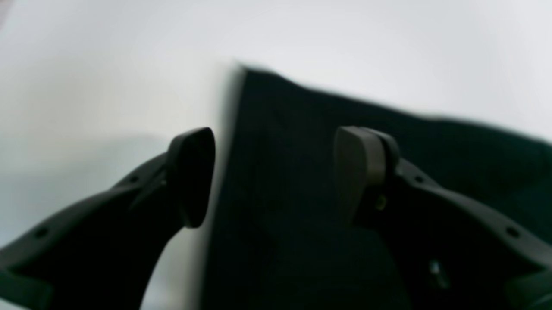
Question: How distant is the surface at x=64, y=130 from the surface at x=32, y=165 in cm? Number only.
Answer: 3.2

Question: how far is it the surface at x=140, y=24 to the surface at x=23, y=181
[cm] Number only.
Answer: 15.6

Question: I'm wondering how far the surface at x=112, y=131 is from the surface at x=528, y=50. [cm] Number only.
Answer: 36.7

